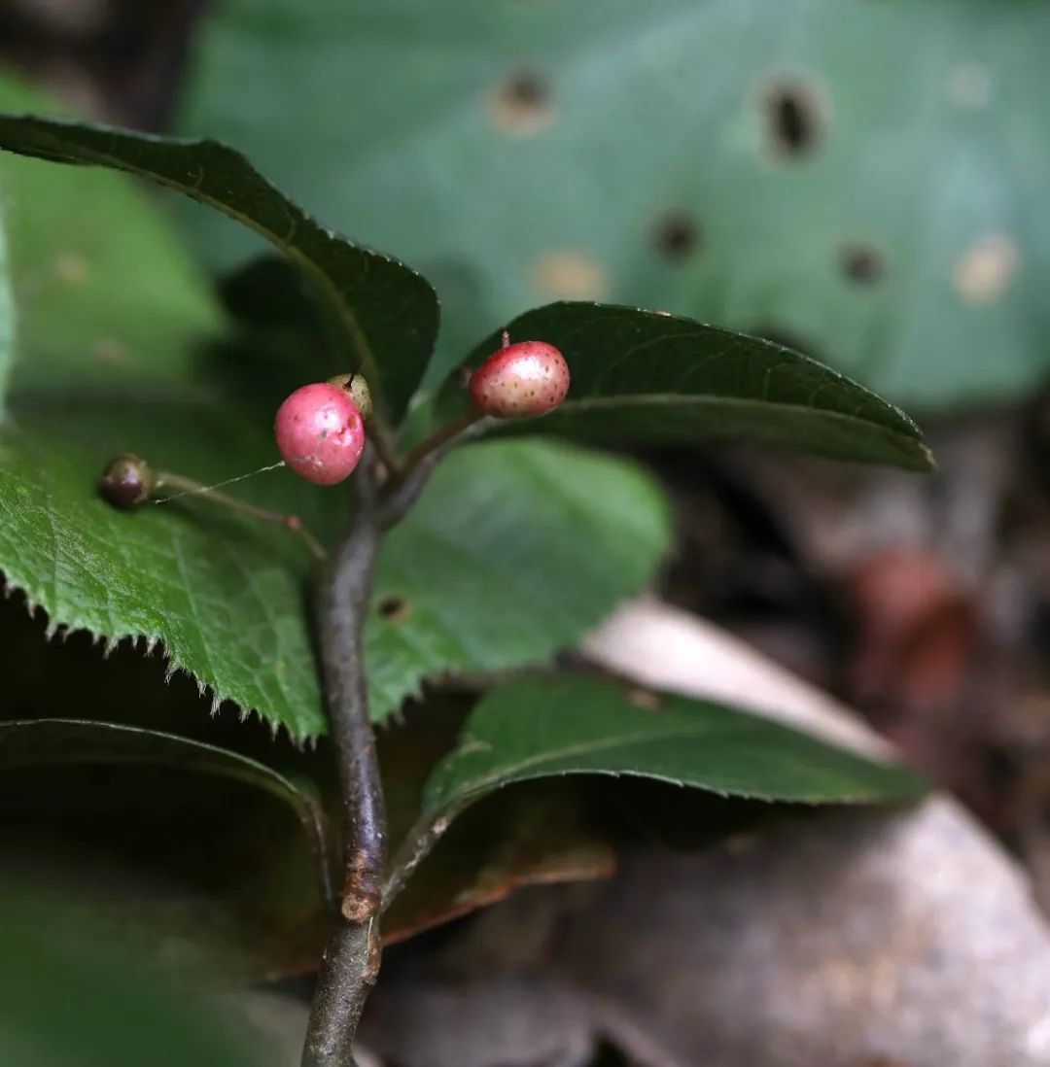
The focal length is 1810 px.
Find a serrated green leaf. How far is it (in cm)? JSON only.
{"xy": [646, 748], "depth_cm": 13.8}
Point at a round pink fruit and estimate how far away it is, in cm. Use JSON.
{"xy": [320, 433], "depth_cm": 11.5}
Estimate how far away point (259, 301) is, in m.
0.163
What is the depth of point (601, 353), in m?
0.129
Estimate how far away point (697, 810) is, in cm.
14.5
